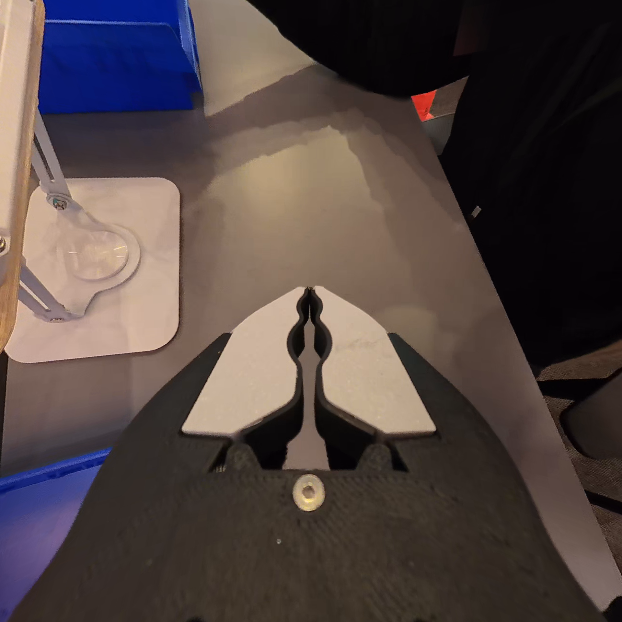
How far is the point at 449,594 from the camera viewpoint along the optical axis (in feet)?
0.125

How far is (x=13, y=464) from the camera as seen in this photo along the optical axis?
24.1cm

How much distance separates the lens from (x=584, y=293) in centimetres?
31.2

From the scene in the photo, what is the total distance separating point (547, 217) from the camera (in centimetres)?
30.0

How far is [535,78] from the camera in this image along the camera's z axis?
27.8 cm

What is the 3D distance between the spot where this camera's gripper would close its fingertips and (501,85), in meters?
0.376

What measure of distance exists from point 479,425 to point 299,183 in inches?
14.69

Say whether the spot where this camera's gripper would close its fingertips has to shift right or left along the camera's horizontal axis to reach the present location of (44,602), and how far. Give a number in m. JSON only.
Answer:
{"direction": "left", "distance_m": 0.041}

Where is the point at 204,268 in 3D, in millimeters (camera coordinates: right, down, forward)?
(-129, -51, 317)

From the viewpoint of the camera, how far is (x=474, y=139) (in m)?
0.353

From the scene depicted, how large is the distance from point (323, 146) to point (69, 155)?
13.36 inches

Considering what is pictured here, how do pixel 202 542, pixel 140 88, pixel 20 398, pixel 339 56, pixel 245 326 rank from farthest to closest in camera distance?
pixel 339 56
pixel 140 88
pixel 20 398
pixel 245 326
pixel 202 542

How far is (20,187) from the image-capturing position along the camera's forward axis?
14.4 cm

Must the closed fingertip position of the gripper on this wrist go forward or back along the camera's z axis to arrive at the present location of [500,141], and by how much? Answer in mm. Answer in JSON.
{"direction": "forward", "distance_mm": 180}

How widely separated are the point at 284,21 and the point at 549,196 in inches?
15.82

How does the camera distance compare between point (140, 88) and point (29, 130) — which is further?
point (140, 88)

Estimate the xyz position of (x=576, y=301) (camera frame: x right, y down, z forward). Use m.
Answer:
(0.331, -0.012, 0.326)

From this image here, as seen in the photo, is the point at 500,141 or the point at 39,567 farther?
the point at 500,141

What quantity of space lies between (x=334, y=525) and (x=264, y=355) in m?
0.050

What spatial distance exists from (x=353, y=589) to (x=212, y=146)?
0.454 meters

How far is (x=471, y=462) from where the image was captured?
57 millimetres

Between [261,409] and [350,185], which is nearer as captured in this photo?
[261,409]

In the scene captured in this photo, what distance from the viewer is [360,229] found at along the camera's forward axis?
359 mm

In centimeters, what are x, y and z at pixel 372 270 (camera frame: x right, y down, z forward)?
(8.1, -5.4, 34.3)

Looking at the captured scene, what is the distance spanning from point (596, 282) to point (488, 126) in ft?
0.747

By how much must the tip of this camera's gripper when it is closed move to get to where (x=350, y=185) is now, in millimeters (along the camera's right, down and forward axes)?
(57, -171, 236)

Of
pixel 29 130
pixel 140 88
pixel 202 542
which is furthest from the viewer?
pixel 140 88
